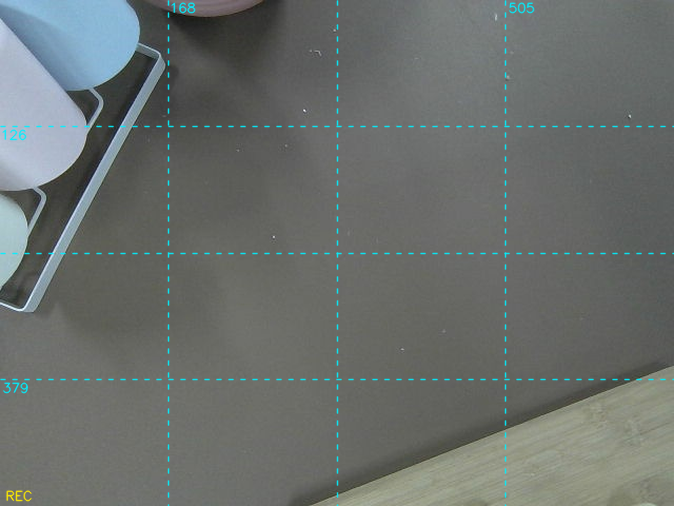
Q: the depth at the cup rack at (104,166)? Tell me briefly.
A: Roughly 384 mm.
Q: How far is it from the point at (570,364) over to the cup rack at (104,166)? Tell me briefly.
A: Roughly 398 mm in a straight line.
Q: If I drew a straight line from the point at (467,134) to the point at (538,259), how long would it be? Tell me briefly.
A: 121 mm or so.
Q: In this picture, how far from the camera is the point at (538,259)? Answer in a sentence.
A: The depth is 402 mm.
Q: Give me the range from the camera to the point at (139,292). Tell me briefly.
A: Estimated at 374 mm.
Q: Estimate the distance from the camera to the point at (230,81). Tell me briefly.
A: 413 mm.
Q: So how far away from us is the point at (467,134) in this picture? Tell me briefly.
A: 419 mm.
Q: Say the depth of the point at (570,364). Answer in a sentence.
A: I'd estimate 387 mm.
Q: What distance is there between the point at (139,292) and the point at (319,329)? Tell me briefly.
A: Looks like 140 mm.
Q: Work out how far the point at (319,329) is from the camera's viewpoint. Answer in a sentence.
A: The camera is 379 mm from the point at (319,329).
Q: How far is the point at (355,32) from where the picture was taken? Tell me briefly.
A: 431 mm or so.
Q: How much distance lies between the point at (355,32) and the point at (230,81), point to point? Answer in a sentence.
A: The distance is about 118 mm.
